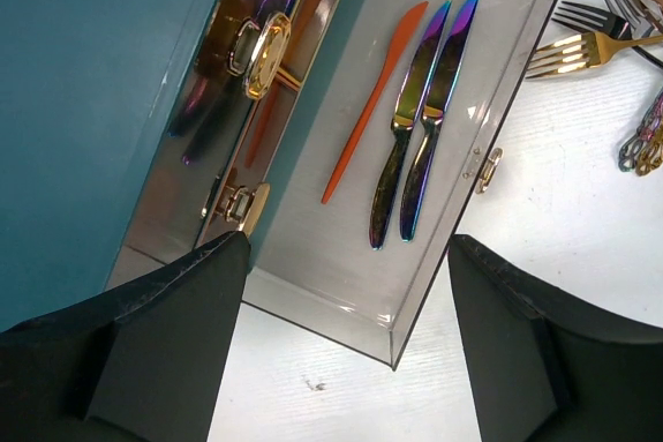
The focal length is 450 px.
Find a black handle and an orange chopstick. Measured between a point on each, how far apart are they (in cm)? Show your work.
Black handle: pixel (387, 184), depth ~ 38.5 cm
Orange chopstick: pixel (406, 28), depth ~ 38.1 cm
Gap in the image plane ~ 13.3 cm
Depth gap = 38.5 - 38.1 = 0.4 cm
Distance = sqrt(gap in the image plane**2 + depth gap**2) = sqrt(13.3**2 + 0.4**2) = 13.3 cm
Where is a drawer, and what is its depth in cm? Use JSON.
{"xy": [318, 276], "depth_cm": 40.0}
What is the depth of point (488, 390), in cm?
10.7
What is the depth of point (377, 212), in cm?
38.8
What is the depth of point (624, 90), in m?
0.368
